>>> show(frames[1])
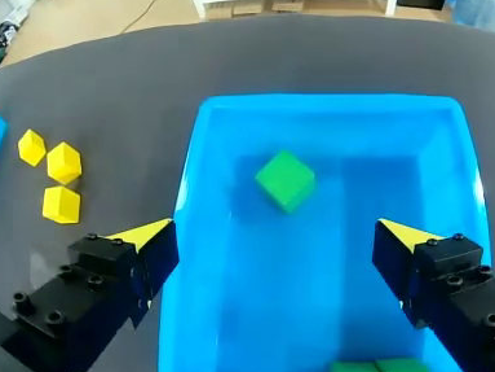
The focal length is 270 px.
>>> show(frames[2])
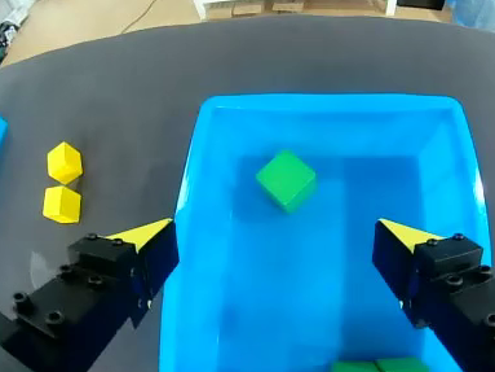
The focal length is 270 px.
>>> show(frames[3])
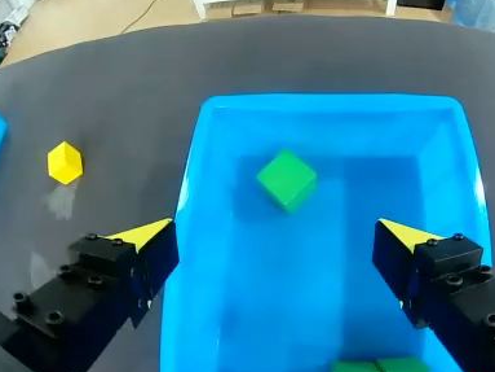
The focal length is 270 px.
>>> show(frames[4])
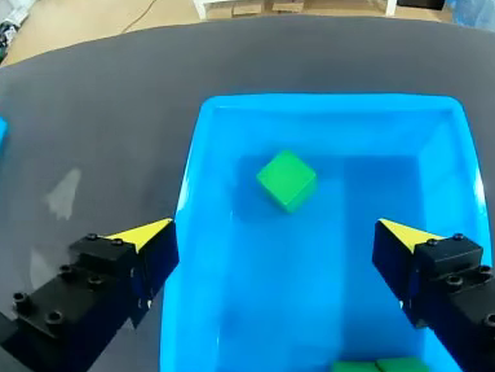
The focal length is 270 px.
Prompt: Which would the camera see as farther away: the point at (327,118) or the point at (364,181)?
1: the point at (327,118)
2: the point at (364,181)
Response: 2

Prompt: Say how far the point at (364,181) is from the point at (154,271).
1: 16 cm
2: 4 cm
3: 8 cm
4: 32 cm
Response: 1

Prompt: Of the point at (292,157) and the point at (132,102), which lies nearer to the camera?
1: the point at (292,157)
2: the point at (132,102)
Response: 1

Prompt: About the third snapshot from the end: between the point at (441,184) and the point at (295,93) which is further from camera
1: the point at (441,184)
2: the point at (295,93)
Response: 2

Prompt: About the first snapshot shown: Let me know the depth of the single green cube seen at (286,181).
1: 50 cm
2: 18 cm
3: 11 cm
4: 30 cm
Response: 2

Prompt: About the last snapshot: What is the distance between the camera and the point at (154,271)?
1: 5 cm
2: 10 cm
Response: 2

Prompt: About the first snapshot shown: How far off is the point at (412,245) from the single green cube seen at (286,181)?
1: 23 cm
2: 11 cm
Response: 2

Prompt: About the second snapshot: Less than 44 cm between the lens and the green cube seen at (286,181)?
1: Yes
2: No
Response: 1

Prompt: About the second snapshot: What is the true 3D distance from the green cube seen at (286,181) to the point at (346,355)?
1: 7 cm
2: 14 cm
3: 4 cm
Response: 2

